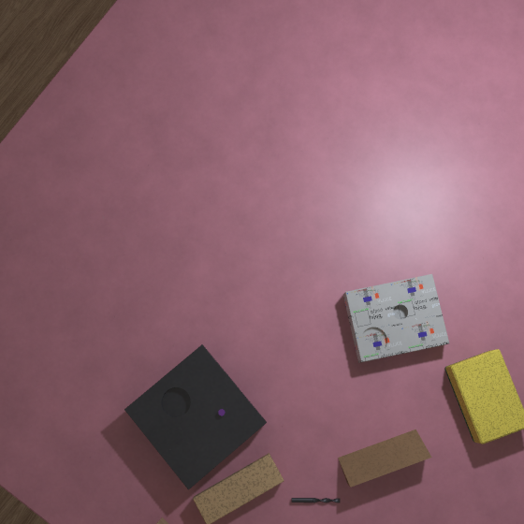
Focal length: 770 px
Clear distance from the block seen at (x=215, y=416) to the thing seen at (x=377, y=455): 11.0 centimeters
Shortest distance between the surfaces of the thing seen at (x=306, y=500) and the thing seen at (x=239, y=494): 2.6 centimeters
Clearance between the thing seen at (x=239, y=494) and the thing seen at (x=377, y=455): 8.0 centimeters
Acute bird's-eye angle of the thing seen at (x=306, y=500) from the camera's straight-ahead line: 90°
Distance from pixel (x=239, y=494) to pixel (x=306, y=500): 9.4 centimeters
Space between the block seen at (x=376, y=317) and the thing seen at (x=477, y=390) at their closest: 2.9 centimeters
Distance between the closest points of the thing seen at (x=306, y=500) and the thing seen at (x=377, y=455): 2.1 centimeters
